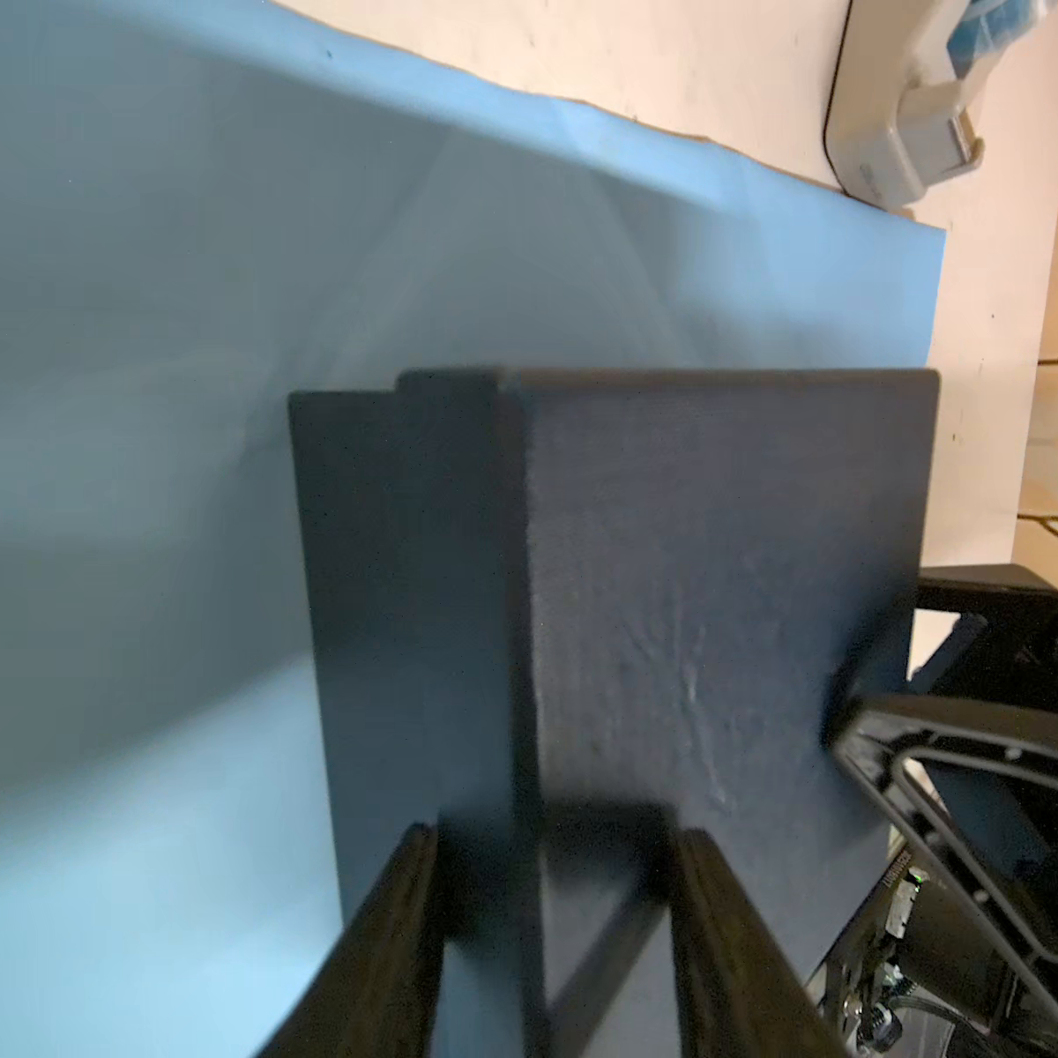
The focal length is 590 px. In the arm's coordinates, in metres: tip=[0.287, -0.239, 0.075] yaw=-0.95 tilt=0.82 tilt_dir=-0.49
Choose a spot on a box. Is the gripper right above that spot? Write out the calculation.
Box: pixel (707, 567)
Where the gripper would land: (561, 860)
Error right in the picture: about 0.019 m
Error up in the picture: about 0.044 m
Picture right, in the arm's axes = (cos(yaw), sin(yaw)) = (cos(-0.95), sin(-0.95)) = (0.582, -0.813)
Picture up, in the arm's axes = (-sin(yaw), cos(yaw)) = (0.813, 0.582)
Move = error right * picture right + error up * picture up = 0.019 * (0.582, -0.813) + 0.044 * (0.813, 0.582) = (0.047, 0.010) m
New position = tip + move = (0.287, -0.239) + (0.047, 0.010) = (0.334, -0.229) m
Distance to move = sqrt(0.047^2 + 0.010^2) = 0.048 m
Lined up (within 0.02 m)? 0.048 >= 0.02, so no
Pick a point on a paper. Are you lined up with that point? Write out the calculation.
Paper: pixel (37, 459)
Where the gripper would land: (561, 860)
Error right in the picture: about -0.055 m
Error up in the picture: about 0.060 m
Picture right, in the arm's axes = (cos(yaw), sin(yaw)) = (cos(-0.95), sin(-0.95)) = (0.582, -0.813)
Picture up, in the arm's axes = (-sin(yaw), cos(yaw)) = (0.813, 0.582)
Move = error right * picture right + error up * picture up = -0.055 * (0.582, -0.813) + 0.060 * (0.813, 0.582) = (0.017, 0.080) m
New position = tip + move = (0.287, -0.239) + (0.017, 0.080) = (0.304, -0.159) m
Distance to move = sqrt(0.017^2 + 0.080^2) = 0.082 m
Lined up (within 0.02 m)? 0.082 >= 0.02, so no
